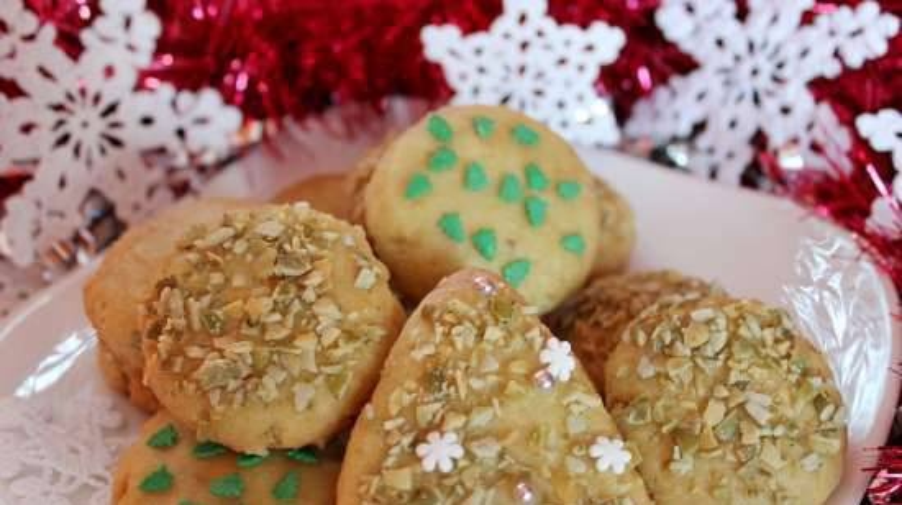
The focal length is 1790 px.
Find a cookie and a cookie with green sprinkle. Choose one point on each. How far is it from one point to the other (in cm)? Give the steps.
Cookie: pixel (269, 328), depth ≈ 37.6 cm
Cookie with green sprinkle: pixel (482, 204), depth ≈ 41.3 cm
Difference in the image plane ≈ 5.3 cm
Depth difference = 41.3 - 37.6 = 3.7 cm
Straight-line distance = sqrt(difference in the image plane^2 + depth difference^2) = sqrt(5.3^2 + 3.7^2) = 6.5 cm
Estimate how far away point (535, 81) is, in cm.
48.1
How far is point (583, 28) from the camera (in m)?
0.476
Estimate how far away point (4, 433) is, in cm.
40.8
